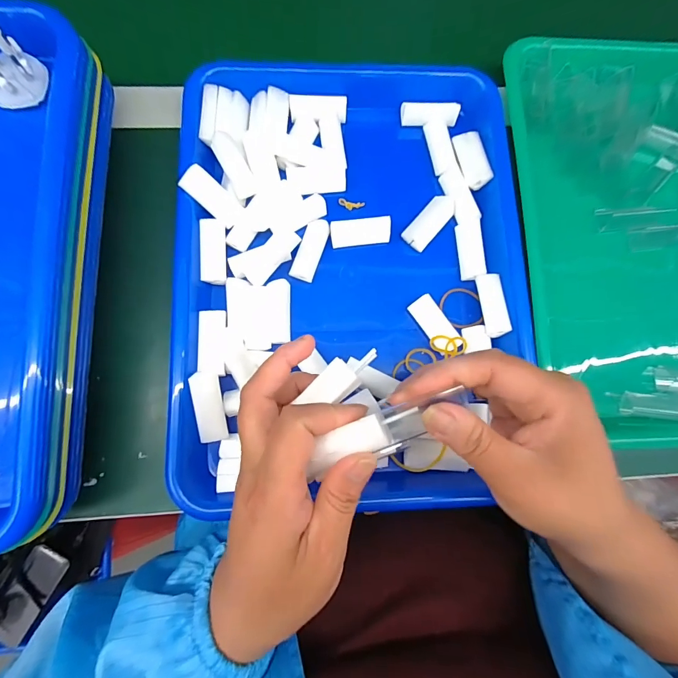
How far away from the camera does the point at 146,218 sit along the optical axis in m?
0.307

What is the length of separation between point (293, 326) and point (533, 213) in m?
0.201

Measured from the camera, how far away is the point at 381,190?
30.2 cm

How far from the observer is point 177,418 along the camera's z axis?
0.784 ft

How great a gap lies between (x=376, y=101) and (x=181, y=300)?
22.9 centimetres

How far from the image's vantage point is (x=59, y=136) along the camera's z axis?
8.80 inches

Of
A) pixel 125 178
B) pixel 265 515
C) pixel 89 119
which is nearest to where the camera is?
pixel 265 515

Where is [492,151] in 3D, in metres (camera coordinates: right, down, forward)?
(0.121, -0.149, 0.294)

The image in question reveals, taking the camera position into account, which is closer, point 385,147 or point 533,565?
point 533,565

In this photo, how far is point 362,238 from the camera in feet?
0.947

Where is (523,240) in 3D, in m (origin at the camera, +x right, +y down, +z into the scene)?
(0.138, -0.074, 0.277)

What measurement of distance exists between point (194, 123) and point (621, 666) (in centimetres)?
42.4

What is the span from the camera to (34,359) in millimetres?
204

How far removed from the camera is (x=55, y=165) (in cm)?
22.1

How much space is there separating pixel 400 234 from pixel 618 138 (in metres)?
0.193

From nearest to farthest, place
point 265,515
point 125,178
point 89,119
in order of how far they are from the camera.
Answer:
point 265,515 → point 89,119 → point 125,178

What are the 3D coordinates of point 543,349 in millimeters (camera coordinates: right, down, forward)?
(145, 7, 263)

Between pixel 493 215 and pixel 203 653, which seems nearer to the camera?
pixel 203 653

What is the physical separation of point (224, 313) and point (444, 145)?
8.73 inches

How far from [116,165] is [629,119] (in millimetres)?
405

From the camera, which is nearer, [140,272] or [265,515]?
[265,515]

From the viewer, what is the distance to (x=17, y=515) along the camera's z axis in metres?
0.193

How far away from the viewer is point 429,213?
0.977ft
